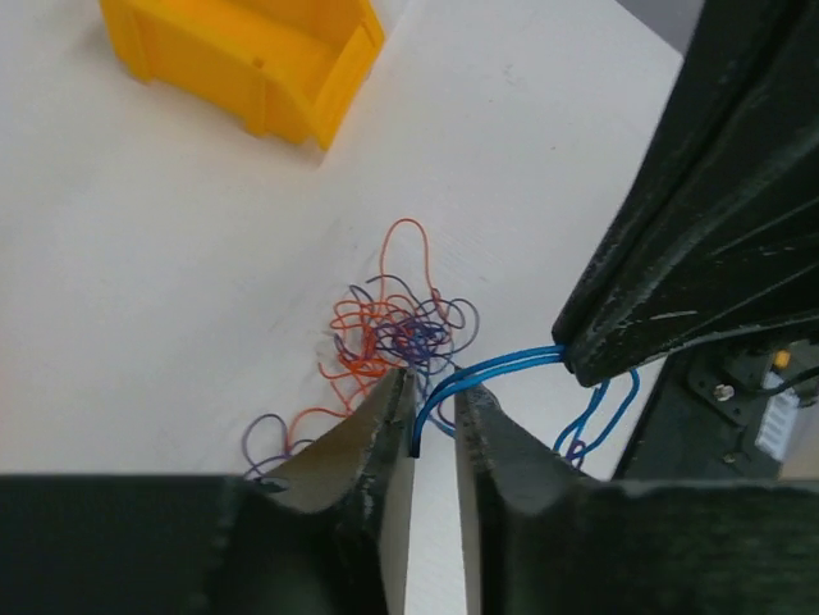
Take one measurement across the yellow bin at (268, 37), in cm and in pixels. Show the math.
True span: about 16.9 cm
Edges: (133, 74), (365, 74)
Span in pixels = 365 - 133 = 232 px
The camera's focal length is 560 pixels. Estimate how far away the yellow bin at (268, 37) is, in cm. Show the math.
Distance = focal length * true span / span in pixels = 560 * 16.9 / 232 = 40.8 cm
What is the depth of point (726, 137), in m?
0.103
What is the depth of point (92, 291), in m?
0.360
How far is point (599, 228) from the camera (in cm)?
50.2
